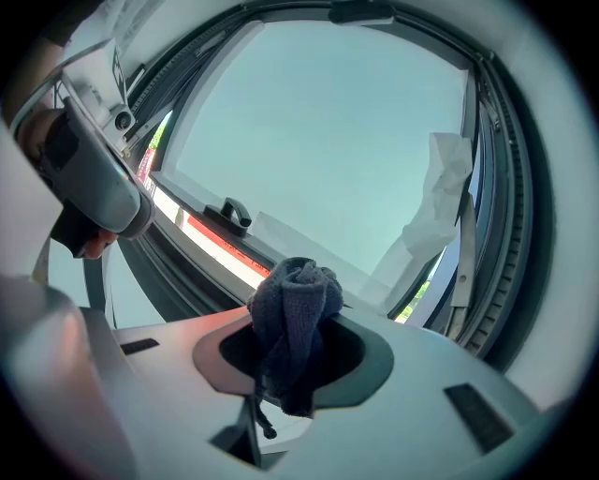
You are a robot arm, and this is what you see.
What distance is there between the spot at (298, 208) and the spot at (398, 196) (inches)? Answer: Best guess: 7.7 inches.
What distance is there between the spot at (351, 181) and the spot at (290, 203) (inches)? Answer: Best guess: 5.0 inches.
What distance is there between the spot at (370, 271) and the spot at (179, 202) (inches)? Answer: Best guess: 18.7 inches.
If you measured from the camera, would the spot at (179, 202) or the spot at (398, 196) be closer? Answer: The spot at (398, 196), it seems.
